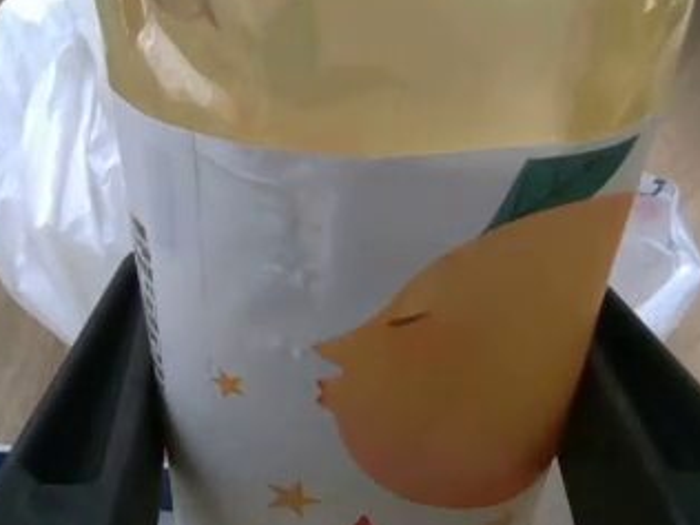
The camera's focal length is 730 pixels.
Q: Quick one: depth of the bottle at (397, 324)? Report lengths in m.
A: 0.08
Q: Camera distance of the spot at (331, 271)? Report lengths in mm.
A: 73
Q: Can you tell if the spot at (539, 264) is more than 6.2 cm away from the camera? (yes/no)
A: yes
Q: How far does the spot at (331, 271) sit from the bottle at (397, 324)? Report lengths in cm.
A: 1
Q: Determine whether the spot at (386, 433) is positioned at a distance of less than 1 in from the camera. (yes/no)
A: no
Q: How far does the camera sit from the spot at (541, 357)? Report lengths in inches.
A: 3
